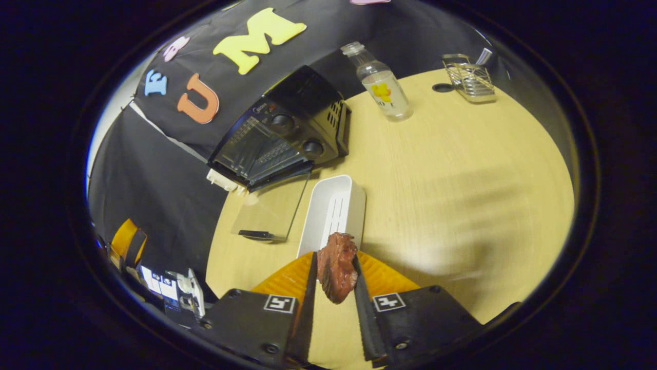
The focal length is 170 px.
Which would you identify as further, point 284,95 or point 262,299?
point 284,95

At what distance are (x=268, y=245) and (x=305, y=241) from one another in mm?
173

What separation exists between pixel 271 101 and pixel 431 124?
24.7 centimetres

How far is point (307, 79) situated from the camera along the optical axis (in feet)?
0.861

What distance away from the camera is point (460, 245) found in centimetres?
12.2

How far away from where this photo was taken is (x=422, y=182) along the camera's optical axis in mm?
190

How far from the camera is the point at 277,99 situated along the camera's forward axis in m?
0.188

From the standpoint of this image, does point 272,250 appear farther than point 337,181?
Yes

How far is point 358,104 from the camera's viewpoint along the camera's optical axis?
0.377 metres

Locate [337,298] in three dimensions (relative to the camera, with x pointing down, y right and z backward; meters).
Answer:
(0.086, 0.006, -0.090)

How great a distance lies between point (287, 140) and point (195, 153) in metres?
0.820

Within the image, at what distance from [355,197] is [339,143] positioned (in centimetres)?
13.0

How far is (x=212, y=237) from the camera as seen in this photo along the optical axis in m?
0.979

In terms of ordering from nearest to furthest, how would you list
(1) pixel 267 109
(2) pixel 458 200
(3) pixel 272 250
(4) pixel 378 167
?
(2) pixel 458 200
(1) pixel 267 109
(4) pixel 378 167
(3) pixel 272 250

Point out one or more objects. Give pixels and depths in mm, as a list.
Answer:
- wooden table (462, 195): 145 mm
- white tray (333, 208): 253 mm
- oven (283, 136): 244 mm

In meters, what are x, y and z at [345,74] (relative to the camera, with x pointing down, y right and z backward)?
(-0.457, 0.060, -0.444)

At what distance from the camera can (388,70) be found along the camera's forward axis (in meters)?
0.176

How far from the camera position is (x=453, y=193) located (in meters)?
0.155
